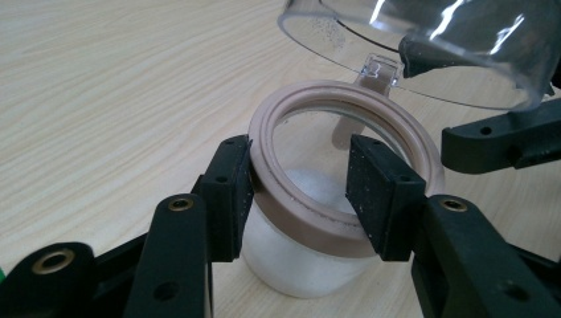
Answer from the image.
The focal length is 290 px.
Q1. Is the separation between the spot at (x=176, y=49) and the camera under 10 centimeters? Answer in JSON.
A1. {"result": false}

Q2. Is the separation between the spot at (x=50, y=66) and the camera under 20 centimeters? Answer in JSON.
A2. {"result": false}

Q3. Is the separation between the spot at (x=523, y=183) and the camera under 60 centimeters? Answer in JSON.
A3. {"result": true}

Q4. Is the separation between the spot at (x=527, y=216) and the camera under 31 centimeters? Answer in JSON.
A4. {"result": true}

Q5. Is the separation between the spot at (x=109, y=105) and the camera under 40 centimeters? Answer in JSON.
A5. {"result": true}

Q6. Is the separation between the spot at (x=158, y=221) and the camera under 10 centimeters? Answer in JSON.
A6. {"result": true}

